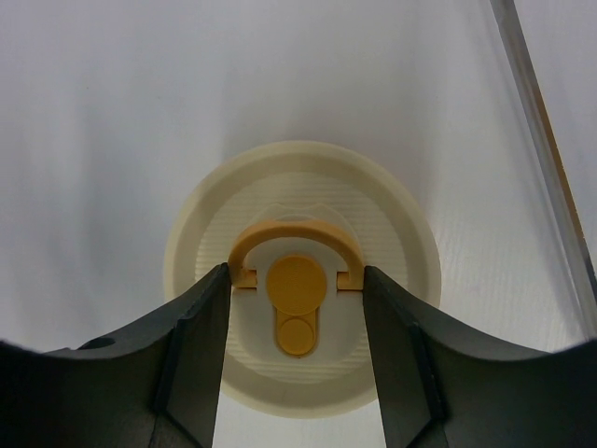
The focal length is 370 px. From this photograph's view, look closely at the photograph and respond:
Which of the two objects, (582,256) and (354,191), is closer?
(354,191)

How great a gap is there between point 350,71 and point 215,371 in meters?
0.169

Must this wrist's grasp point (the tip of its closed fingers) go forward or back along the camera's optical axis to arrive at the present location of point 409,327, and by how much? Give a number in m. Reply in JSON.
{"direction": "back", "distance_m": 0.063}

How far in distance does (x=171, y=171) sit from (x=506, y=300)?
0.212 meters

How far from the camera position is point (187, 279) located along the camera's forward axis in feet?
0.515

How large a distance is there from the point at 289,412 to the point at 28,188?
24.5cm

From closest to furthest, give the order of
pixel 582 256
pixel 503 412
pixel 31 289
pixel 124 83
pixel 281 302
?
1. pixel 503 412
2. pixel 281 302
3. pixel 582 256
4. pixel 124 83
5. pixel 31 289

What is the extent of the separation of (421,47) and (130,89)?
0.181 meters

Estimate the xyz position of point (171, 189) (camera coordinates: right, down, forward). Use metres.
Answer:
(-0.084, -0.025, 0.235)

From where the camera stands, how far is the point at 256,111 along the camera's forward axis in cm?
21.8

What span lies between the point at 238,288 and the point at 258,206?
3.5 centimetres

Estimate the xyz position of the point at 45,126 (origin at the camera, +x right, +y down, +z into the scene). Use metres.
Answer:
(-0.180, -0.071, 0.252)

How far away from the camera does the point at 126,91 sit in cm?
23.6

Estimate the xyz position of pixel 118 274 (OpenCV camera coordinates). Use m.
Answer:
(-0.126, 0.032, 0.249)

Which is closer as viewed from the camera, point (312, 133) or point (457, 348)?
point (457, 348)

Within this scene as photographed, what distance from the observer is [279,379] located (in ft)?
0.508

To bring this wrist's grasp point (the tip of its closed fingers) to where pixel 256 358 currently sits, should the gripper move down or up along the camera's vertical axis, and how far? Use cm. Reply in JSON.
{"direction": "down", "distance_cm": 3.6}

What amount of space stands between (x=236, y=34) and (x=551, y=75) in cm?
17.3

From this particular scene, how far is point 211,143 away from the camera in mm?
226

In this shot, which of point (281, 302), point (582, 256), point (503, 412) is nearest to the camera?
point (503, 412)

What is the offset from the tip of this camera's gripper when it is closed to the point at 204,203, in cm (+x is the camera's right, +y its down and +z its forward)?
(-3.9, -3.0, 0.3)

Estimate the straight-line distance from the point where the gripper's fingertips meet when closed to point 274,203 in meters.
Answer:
0.031

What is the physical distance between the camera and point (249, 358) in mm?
155

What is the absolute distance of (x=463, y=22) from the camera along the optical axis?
18.9 centimetres

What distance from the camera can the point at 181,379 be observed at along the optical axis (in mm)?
84

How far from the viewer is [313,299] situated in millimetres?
141

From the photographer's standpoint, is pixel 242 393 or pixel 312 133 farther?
pixel 312 133
